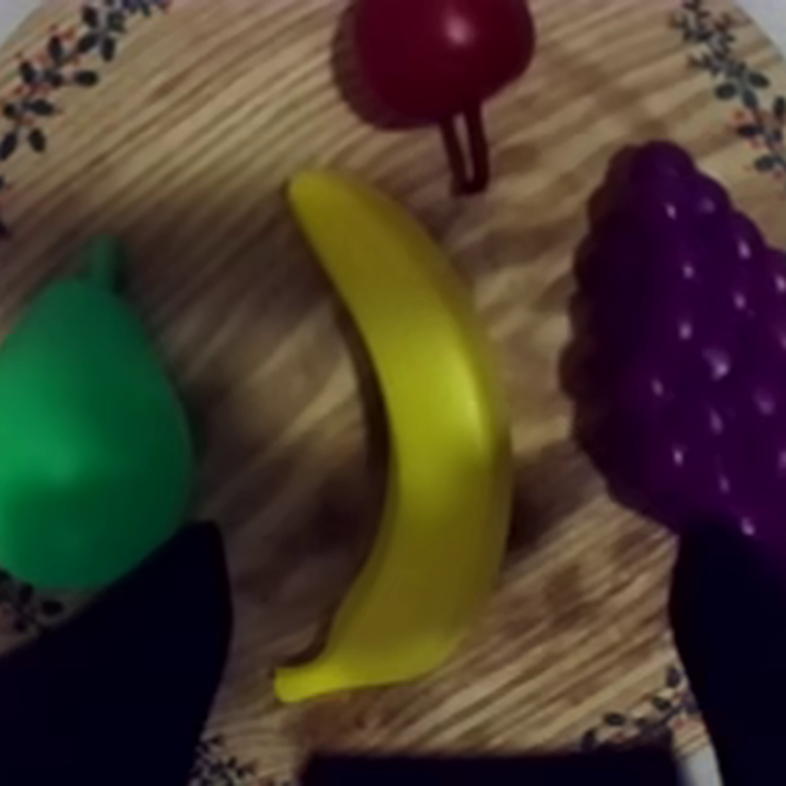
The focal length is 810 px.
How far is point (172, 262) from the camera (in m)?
0.232
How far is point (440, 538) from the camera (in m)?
0.211
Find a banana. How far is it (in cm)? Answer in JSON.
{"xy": [419, 590], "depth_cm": 21.6}
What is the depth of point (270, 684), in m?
0.246
